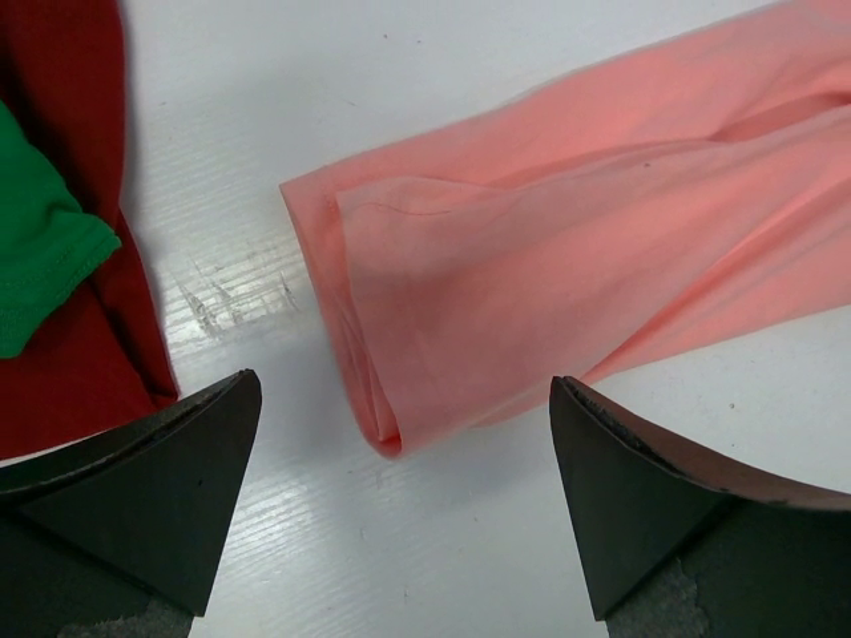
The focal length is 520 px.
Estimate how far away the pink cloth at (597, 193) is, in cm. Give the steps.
Actual size ≈ 14.6 cm
Opposite edges: (559, 80), (653, 359)
Size in pixels = √((653 - 559)² + (359 - 80)²) = 294 px
Depth = focal length × actual size / size in pixels = 520 × 14.6 / 294 = 25.8 cm
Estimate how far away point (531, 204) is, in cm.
22.6
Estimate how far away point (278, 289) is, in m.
0.24
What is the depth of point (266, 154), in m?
0.23
